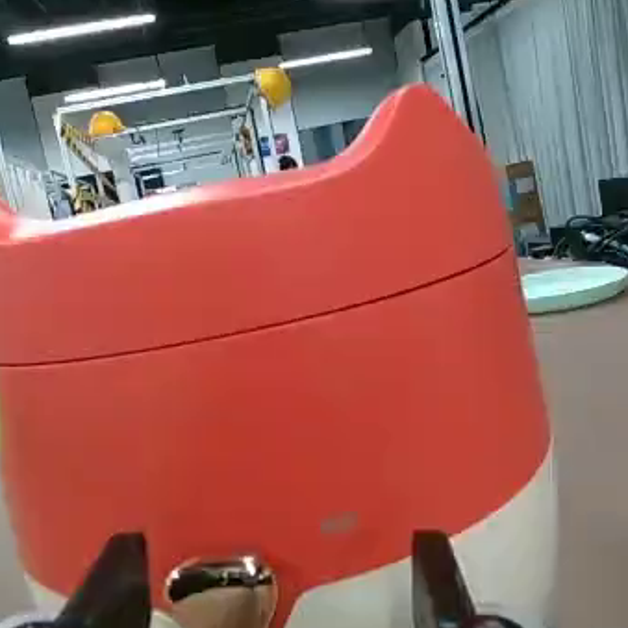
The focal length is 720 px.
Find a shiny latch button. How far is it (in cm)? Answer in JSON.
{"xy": [219, 595], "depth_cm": 16.1}
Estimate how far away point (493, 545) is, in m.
0.18
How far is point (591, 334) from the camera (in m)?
0.69
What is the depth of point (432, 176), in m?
0.18
